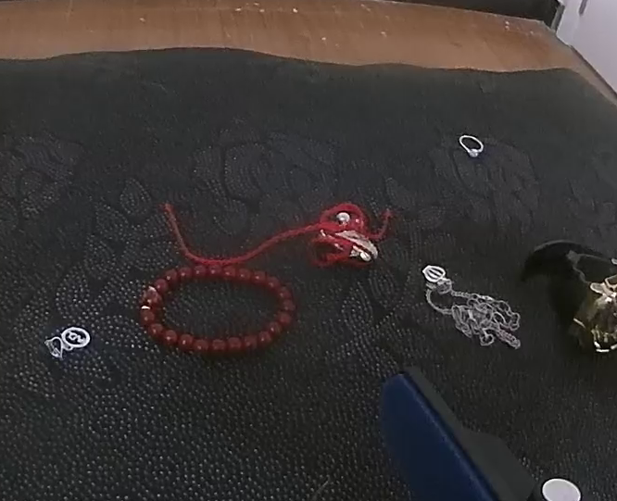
### What distance separates the point at (234, 131) from the camera (mm)? Roughly is fine.
373

### What's the camera's distance to the point at (176, 184) (mm)? Roughly is fine.
333

### Estimate depth: the point at (229, 417). Report lengths in mm. Roughly is fine.
245

